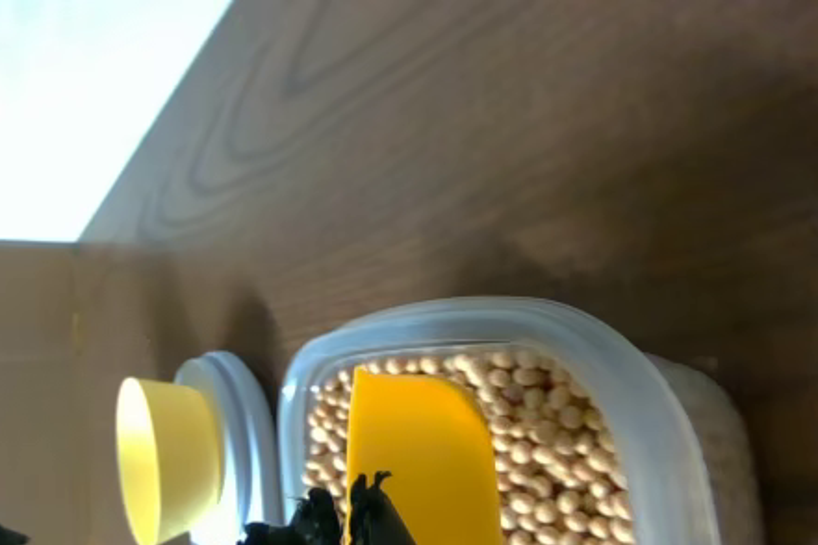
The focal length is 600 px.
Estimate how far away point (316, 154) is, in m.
0.359
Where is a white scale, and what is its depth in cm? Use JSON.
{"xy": [214, 373], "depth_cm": 43.0}
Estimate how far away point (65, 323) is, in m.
1.151
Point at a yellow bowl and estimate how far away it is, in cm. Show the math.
Location: (169, 432)
Edges: (166, 384), (173, 536)
Apparent span = √((173 - 166)² + (536 - 384)²) = 152 px
Real span ≈ 10.1 cm
Distance from the camera = focal length × real span / apparent span = 600 × 10.1 / 152 = 39.9 cm
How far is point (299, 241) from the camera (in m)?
0.381
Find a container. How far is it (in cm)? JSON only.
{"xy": [672, 418], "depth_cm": 11.6}
